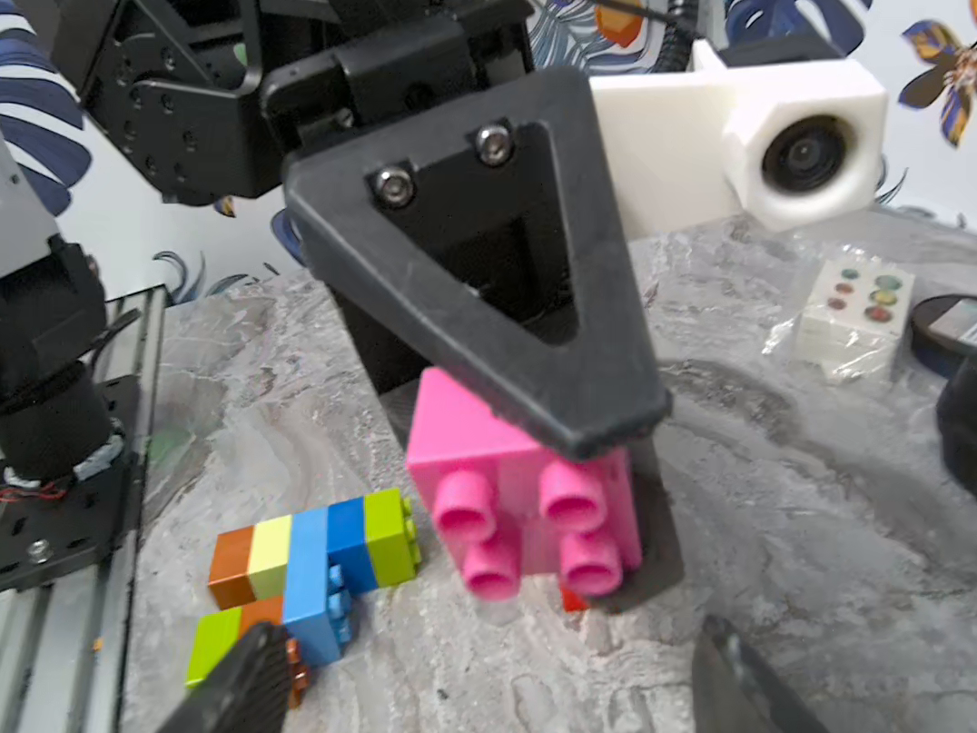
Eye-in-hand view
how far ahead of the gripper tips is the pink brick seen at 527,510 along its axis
0.6 centimeters
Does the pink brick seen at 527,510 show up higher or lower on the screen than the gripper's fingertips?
higher
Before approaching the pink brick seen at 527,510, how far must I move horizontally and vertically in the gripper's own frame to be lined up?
0.5 centimeters right; 2.3 centimeters up
